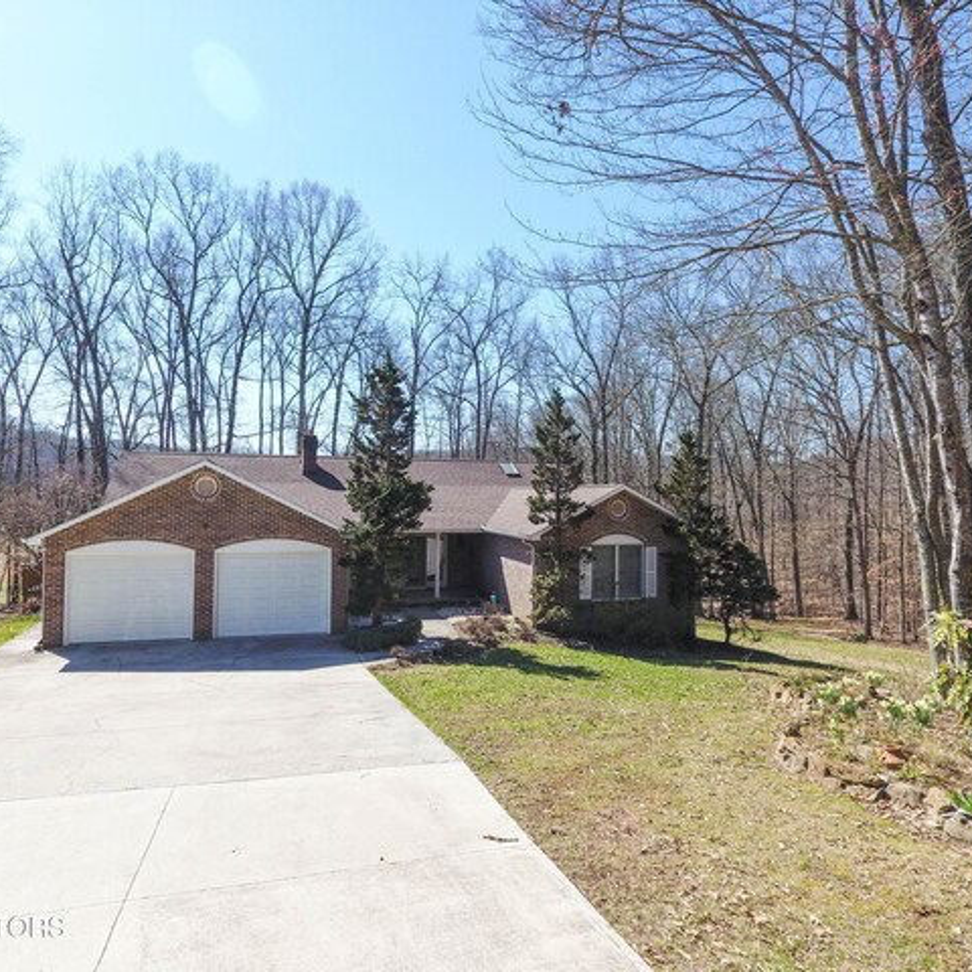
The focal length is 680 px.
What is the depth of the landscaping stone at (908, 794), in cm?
536.7
